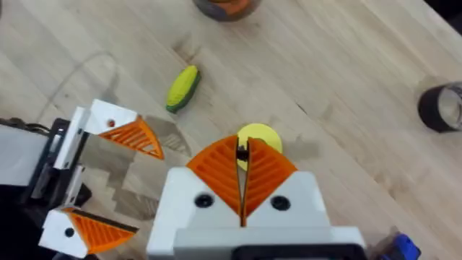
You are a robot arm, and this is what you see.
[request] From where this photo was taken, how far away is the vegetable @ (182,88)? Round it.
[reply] 45 cm.
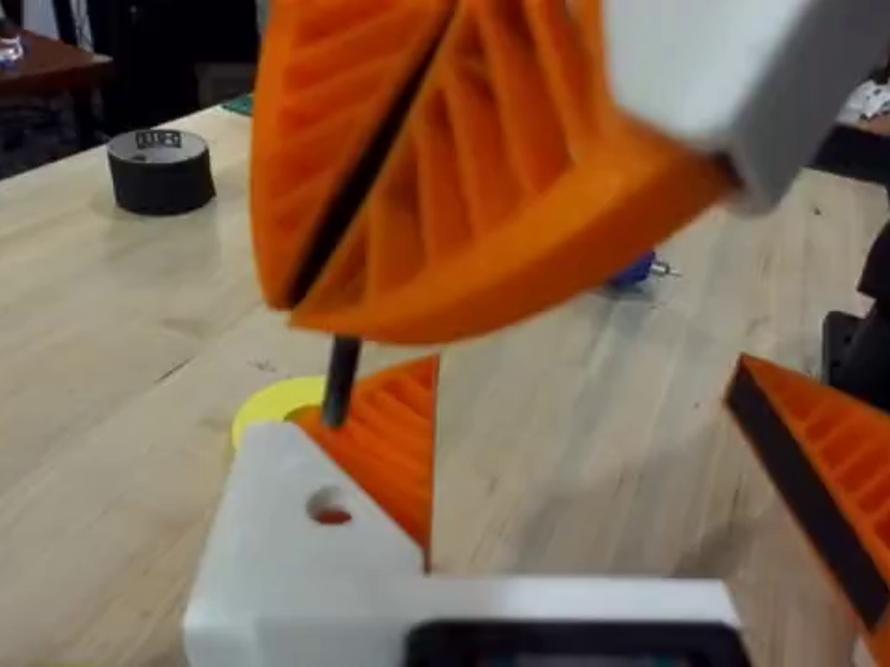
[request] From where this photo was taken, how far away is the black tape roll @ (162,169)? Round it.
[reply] 56 cm.
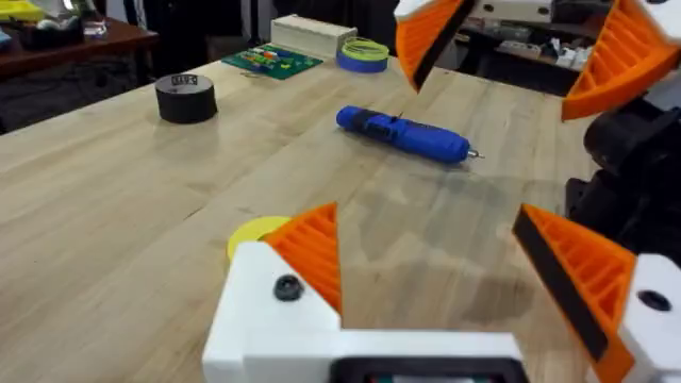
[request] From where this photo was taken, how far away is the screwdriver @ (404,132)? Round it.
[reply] 56 cm.
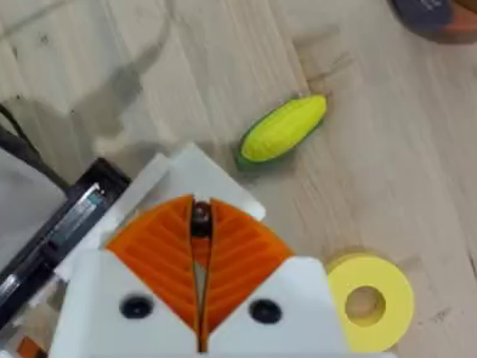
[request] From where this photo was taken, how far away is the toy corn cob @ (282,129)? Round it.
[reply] 36 cm.
